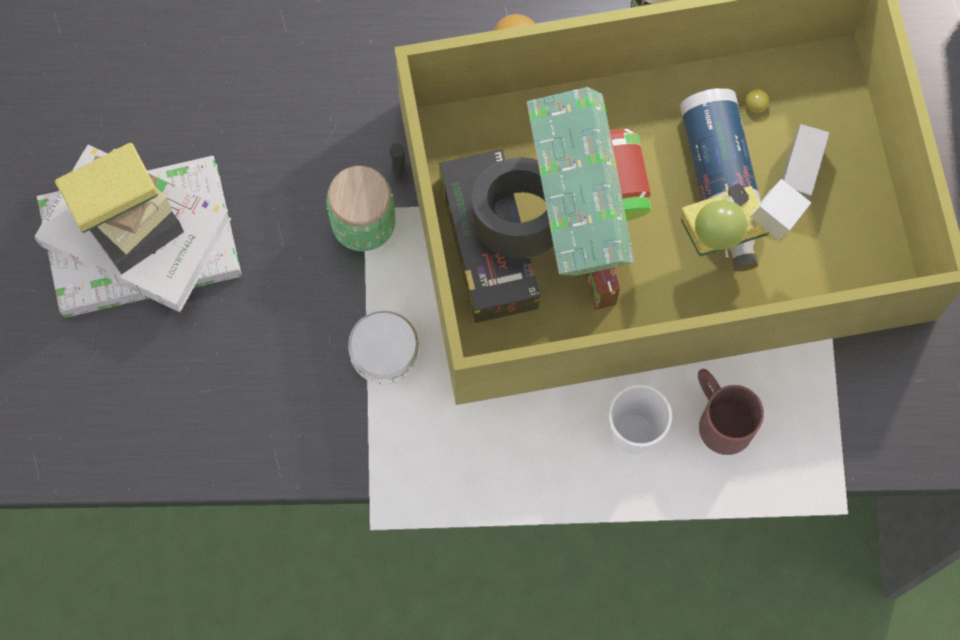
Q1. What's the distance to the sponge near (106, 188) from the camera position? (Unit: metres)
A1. 2.19m

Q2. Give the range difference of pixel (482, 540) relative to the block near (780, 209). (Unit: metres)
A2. 0.95m

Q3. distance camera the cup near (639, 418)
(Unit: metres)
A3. 2.32m

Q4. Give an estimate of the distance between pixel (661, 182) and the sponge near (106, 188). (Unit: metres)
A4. 0.69m

